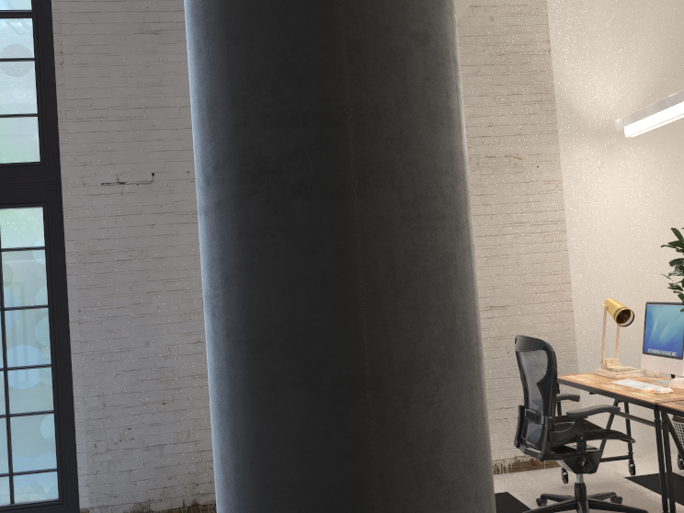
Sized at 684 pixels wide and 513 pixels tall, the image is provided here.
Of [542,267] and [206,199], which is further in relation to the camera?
[542,267]

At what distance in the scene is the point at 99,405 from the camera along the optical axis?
5.64 meters

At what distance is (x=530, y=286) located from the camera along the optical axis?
19.9 feet

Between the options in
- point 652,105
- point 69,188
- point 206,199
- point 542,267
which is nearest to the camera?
point 206,199

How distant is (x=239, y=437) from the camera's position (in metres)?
1.40

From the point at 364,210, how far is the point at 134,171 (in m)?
4.66

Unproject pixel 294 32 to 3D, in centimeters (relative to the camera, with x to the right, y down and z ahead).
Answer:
(-8, -37, 135)

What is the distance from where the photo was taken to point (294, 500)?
1.34 meters

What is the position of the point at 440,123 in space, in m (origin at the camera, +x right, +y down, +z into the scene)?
(0.17, -0.23, 1.43)

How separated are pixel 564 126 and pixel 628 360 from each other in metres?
1.85

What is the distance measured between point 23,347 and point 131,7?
8.29ft

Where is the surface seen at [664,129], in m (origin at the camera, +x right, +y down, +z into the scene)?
(2.52, -1.00, 6.26)

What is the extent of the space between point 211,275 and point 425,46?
0.55m

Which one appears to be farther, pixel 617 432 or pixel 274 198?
pixel 617 432

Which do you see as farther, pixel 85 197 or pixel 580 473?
pixel 85 197

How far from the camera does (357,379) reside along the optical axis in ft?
4.35

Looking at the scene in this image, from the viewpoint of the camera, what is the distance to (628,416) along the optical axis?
4.97 m

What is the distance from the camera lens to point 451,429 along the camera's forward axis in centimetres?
138

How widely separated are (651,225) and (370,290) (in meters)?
5.41

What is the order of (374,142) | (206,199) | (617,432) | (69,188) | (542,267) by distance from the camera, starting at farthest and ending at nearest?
(542,267) → (69,188) → (617,432) → (206,199) → (374,142)

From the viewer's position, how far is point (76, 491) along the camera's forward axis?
5.84 m

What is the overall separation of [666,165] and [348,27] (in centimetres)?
552

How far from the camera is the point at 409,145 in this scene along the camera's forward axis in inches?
54.1
